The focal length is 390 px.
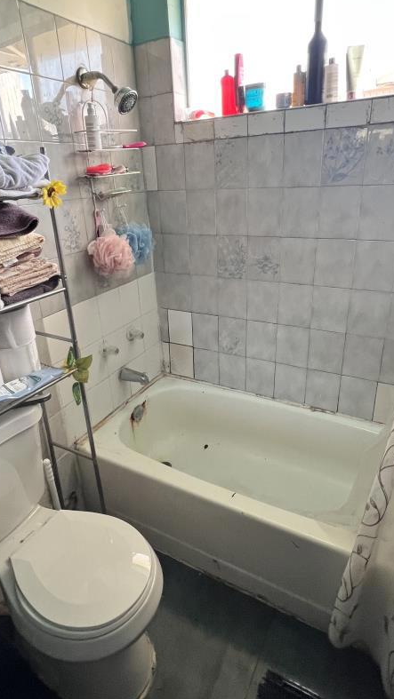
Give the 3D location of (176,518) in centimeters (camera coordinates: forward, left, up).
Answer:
(154, 8, -64)

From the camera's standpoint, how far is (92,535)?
47.5 inches

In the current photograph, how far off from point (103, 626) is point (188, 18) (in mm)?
2157

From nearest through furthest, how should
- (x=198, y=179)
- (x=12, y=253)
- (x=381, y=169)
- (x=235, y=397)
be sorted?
1. (x=12, y=253)
2. (x=381, y=169)
3. (x=198, y=179)
4. (x=235, y=397)

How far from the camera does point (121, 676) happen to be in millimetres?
1158

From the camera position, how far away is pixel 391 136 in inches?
52.2

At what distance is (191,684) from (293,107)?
1.97m

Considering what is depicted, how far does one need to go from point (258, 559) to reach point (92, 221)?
4.61 ft

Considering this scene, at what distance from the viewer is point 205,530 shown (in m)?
1.49

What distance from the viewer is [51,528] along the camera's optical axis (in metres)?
1.23

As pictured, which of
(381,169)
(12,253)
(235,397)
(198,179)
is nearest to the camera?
(12,253)

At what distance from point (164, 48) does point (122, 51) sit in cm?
18

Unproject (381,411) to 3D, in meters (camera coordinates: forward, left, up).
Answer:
(1.74, -0.79, -0.26)

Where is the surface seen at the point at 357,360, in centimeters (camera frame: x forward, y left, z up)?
(170, -67, -4)

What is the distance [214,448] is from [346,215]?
126 cm

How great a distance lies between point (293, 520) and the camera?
133 centimetres

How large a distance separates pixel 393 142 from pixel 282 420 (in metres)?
1.24

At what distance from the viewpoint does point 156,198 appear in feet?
5.92

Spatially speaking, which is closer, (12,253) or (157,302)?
(12,253)

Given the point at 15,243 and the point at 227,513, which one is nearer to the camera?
the point at 15,243

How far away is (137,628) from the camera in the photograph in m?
1.03

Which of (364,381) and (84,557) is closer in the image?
(84,557)

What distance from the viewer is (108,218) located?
1632 mm
